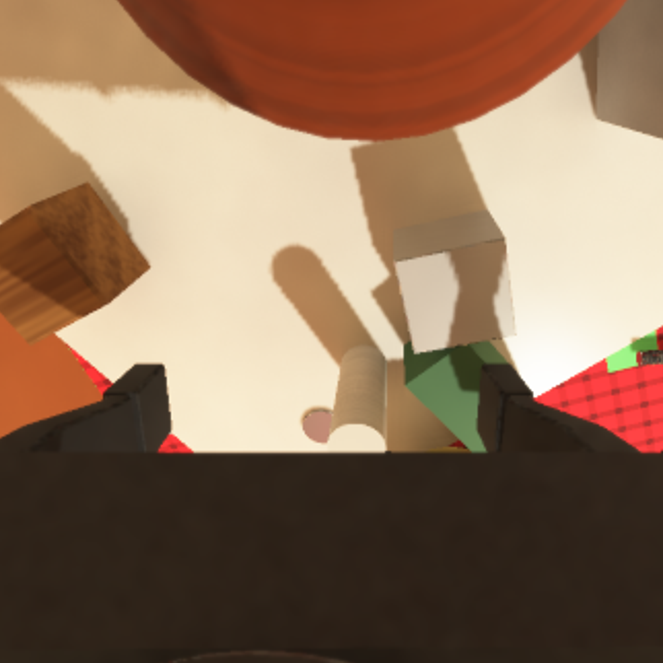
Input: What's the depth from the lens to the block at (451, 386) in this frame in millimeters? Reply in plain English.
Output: Somewhere near 183 mm.
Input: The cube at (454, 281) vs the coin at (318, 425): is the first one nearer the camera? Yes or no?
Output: Yes.
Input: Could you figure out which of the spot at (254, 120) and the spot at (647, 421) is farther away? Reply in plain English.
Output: It's the spot at (647, 421).
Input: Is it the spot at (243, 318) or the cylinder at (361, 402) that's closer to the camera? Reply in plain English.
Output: The cylinder at (361, 402) is closest.
